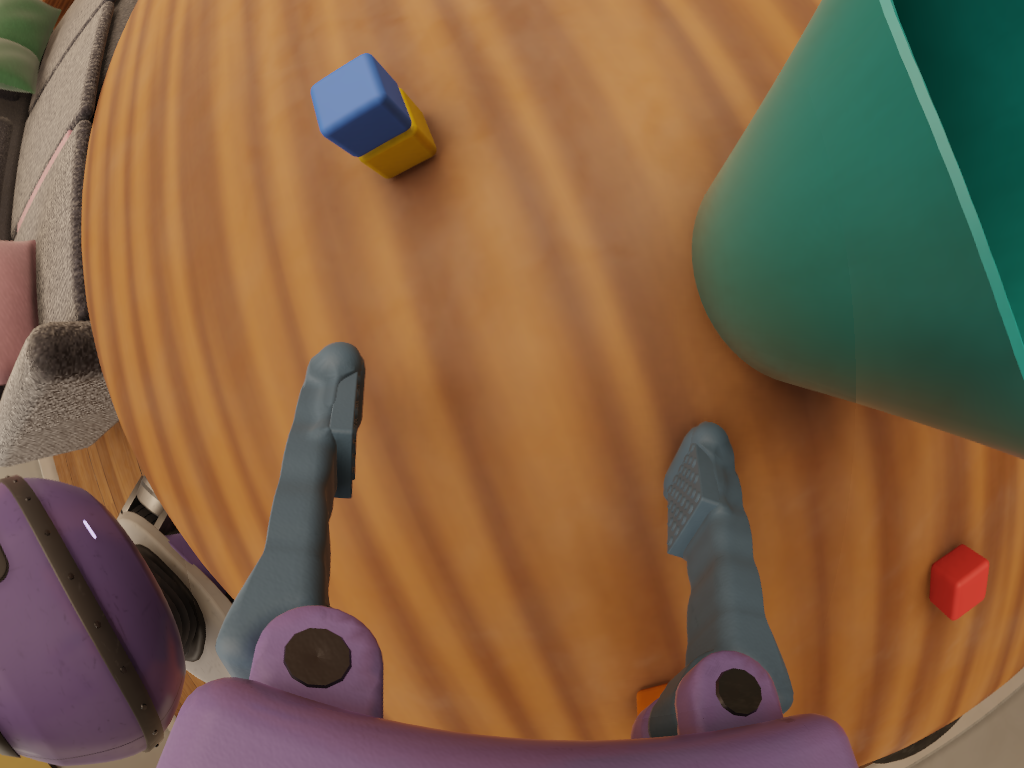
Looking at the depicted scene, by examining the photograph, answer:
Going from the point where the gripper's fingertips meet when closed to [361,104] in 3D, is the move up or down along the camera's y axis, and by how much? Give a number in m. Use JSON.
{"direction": "up", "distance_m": 0.094}

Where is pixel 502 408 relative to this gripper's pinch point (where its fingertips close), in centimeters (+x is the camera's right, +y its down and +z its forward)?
(-0.8, -0.3, 2.0)

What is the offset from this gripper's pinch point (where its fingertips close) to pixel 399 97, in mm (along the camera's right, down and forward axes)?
(-41, -106, -16)

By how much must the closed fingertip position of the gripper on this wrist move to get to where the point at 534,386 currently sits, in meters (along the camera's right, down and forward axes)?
(0.003, -0.011, 0.017)

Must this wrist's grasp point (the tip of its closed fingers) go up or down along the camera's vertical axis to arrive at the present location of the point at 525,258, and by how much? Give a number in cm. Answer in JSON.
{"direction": "up", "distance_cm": 5.5}

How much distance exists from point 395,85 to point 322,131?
32mm

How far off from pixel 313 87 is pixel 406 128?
0.115 feet

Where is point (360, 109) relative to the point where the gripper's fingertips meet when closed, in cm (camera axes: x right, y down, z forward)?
(-4.9, -9.2, -2.9)

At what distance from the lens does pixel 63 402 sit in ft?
2.188

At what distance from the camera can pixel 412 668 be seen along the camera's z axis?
0.577 feet

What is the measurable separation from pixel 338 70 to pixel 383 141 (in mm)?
30

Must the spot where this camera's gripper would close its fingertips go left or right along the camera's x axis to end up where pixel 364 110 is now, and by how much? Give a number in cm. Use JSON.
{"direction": "left", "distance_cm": 4.8}

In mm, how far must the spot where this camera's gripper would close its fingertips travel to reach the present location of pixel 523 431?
19

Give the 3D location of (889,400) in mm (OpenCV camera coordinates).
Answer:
(65, 3, 56)

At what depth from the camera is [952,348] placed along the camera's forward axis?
0.030 metres

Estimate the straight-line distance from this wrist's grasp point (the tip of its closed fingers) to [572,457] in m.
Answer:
0.027

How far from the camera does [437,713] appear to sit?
177 mm

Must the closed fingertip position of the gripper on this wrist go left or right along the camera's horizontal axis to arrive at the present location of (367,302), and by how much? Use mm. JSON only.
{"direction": "left", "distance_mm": 60}

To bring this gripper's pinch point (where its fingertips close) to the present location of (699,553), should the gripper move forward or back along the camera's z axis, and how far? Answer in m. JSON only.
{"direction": "back", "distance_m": 0.038}

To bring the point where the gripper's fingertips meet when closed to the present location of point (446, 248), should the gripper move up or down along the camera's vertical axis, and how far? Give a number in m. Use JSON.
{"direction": "up", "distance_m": 0.061}
